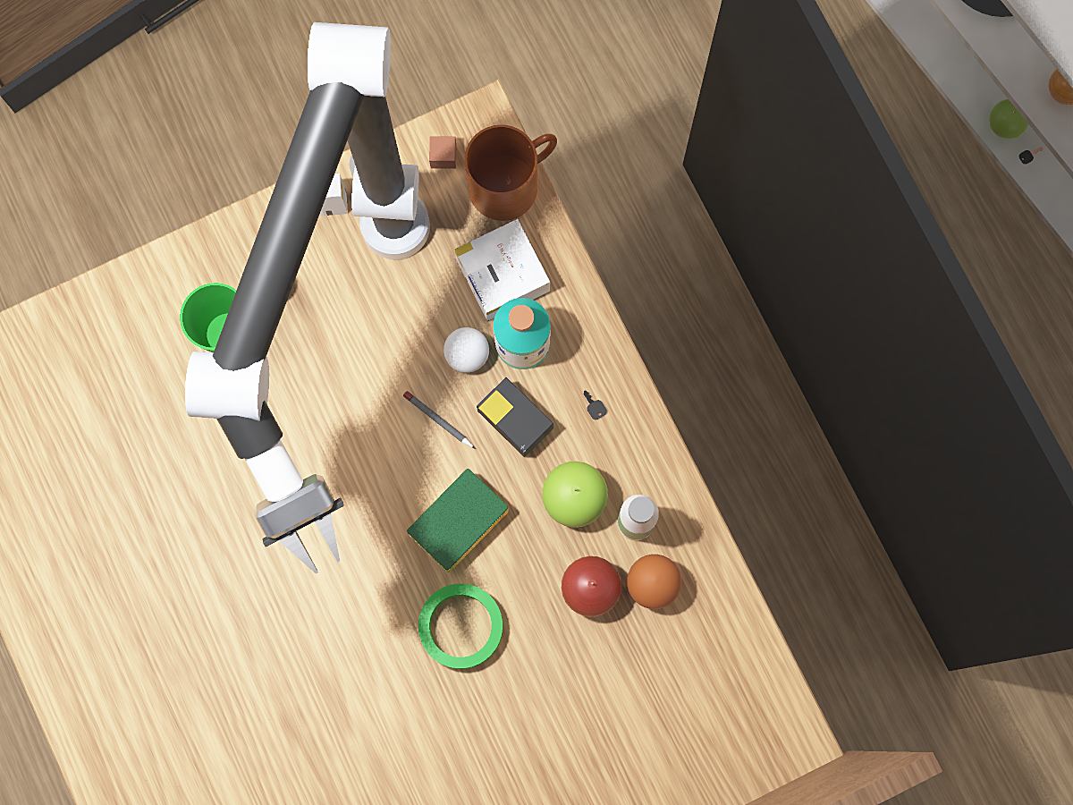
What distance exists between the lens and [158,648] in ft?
7.460

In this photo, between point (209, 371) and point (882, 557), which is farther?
point (882, 557)

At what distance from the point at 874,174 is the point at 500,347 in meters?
0.506

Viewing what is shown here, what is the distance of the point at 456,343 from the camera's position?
2.287 meters

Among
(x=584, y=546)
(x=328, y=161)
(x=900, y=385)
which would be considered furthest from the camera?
(x=900, y=385)

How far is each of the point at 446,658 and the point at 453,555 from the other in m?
0.126

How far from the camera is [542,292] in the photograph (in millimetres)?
2337

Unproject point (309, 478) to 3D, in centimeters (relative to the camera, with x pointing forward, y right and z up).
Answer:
(190.9, -23.4, -7.8)

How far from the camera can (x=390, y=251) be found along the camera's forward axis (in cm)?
233.0

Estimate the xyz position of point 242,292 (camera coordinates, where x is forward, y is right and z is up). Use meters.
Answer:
(1.826, -0.290, 0.108)

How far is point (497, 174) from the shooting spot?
237.8 centimetres

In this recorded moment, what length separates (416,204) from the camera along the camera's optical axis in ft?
7.321

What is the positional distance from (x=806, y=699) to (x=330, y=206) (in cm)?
85.2

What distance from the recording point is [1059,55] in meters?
2.846

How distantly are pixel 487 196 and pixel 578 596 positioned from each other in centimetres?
50.2

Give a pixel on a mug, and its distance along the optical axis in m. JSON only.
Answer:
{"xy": [504, 170], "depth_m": 2.379}

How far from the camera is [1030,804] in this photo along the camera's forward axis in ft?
10.101

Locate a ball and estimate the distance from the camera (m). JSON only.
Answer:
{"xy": [654, 581], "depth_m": 2.220}

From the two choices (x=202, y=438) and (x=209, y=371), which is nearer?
(x=209, y=371)
